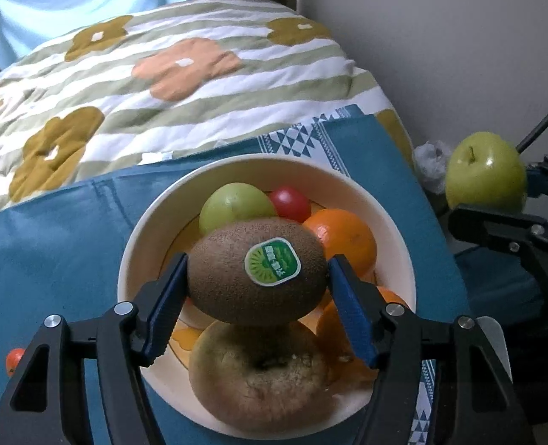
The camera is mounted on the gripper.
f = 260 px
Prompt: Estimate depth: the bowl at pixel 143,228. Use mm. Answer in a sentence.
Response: In camera coordinates, the bowl at pixel 143,228 has a depth of 159 mm.

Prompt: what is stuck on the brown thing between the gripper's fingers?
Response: sticker

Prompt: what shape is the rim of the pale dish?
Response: the rim is round.

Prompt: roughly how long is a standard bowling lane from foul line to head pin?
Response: about 18 metres

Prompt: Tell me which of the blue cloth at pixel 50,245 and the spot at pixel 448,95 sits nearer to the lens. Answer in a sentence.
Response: Of the blue cloth at pixel 50,245 and the spot at pixel 448,95, the shallower in depth is the blue cloth at pixel 50,245.

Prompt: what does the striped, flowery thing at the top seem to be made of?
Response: it seems to be made of fabric.

